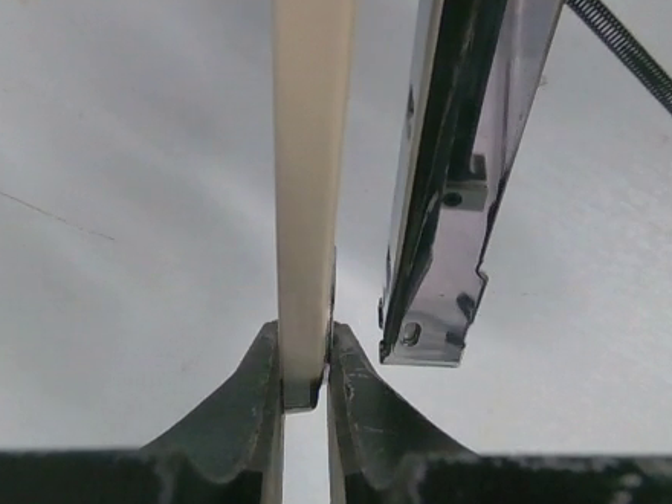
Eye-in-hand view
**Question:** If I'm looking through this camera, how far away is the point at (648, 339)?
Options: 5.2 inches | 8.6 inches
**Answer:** 8.6 inches

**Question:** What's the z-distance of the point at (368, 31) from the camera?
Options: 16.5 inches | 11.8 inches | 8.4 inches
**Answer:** 8.4 inches

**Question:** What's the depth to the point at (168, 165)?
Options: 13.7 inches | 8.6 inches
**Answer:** 8.6 inches

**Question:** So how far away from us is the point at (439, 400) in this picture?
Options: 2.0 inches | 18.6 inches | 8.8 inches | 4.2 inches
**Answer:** 8.8 inches

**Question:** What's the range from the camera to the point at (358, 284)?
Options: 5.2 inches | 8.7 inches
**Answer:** 8.7 inches

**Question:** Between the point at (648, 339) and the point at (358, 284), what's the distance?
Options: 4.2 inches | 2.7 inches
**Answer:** 4.2 inches

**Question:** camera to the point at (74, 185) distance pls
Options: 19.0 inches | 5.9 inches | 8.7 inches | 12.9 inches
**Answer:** 8.7 inches

